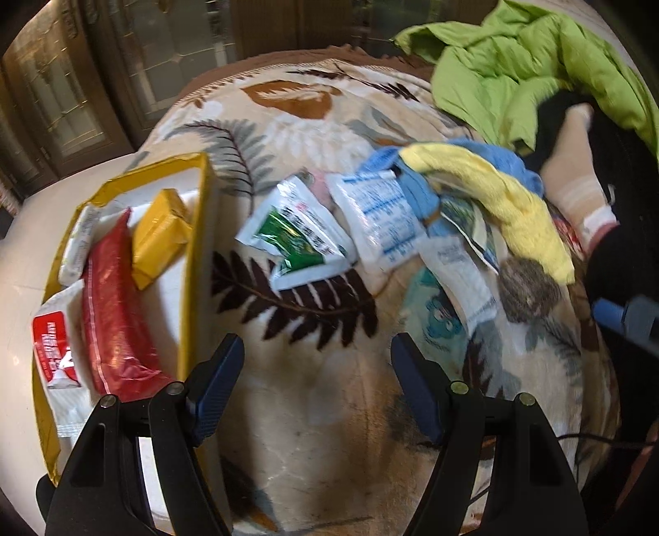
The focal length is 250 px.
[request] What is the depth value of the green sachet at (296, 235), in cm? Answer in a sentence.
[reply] Along the camera's viewing axis, the green sachet at (296, 235) is 17.8 centimeters out.
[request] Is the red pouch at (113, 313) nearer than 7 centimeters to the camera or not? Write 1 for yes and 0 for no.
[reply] 0
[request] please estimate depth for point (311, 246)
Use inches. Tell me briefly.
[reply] Point (311, 246) sits 6.9 inches from the camera.
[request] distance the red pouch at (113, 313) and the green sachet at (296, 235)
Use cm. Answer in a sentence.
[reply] As the crow flies, the red pouch at (113, 313) to the green sachet at (296, 235) is 14.6 centimeters.
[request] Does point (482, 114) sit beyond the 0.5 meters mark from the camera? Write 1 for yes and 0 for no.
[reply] 0
